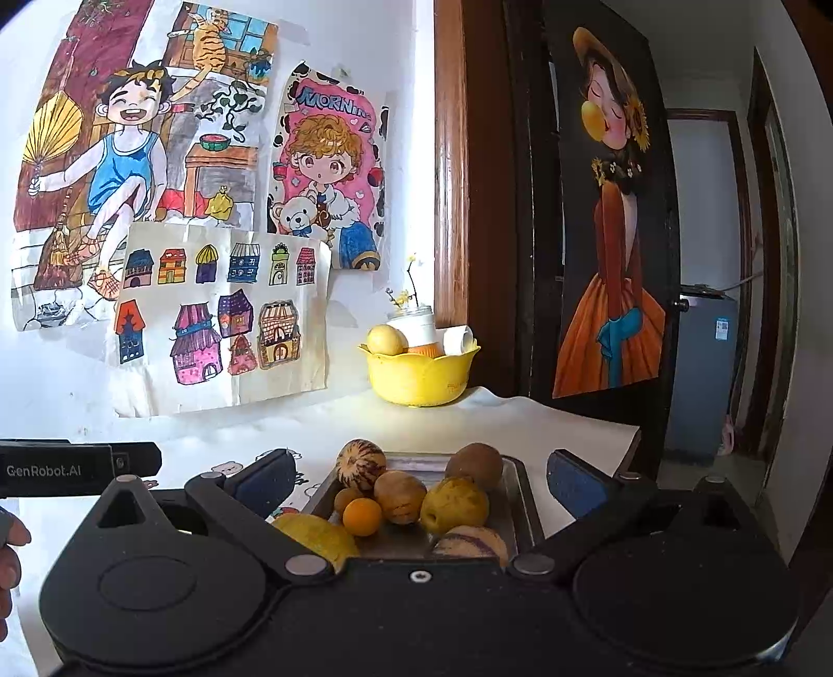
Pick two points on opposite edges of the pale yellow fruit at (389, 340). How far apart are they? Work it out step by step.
True size: about 6.2 cm
Edge pixels: (366, 340), (406, 340)
Size in pixels = 406 - 366 = 40 px
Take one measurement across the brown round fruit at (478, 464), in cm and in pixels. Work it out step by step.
True size: about 5.1 cm
Edge pixels: (451, 455), (502, 473)
Size in pixels = sqrt((502 - 451)^2 + (473 - 455)^2) = 54 px
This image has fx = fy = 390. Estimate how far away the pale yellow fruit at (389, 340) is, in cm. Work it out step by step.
Depth = focal length * true size / size in pixels = 390 * 6.2 / 40 = 60.5 cm
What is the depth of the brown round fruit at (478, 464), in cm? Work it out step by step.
Depth = focal length * true size / size in pixels = 390 * 5.1 / 54 = 36.8 cm
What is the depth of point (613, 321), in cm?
104.6
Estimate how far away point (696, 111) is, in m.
1.575
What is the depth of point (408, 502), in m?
0.303
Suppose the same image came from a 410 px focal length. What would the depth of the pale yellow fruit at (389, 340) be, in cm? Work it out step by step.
Depth = focal length * true size / size in pixels = 410 * 6.2 / 40 = 63.5 cm
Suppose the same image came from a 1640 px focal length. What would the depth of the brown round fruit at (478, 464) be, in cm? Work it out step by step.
Depth = focal length * true size / size in pixels = 1640 * 5.1 / 54 = 154.9 cm
